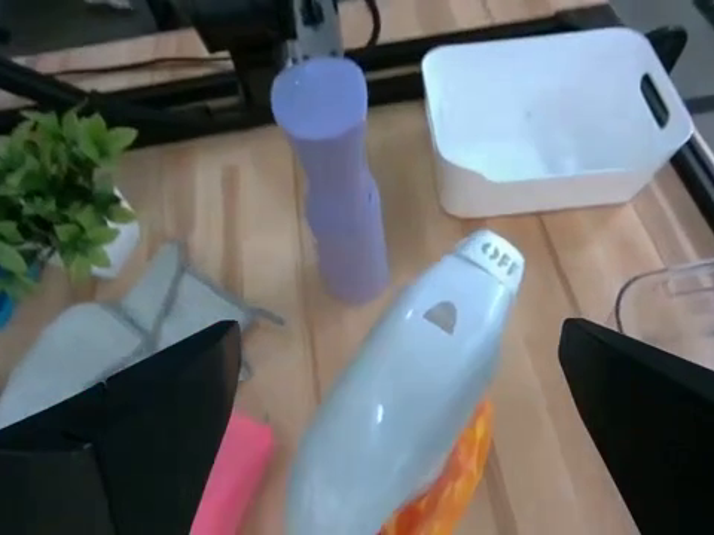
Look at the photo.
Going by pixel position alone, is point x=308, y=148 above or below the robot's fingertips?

above

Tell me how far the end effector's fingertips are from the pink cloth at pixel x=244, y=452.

24 cm

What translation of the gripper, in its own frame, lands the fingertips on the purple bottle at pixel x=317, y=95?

4 cm to the left, 5 cm up, 16 cm forward

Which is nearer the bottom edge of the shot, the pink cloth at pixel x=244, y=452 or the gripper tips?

the pink cloth at pixel x=244, y=452

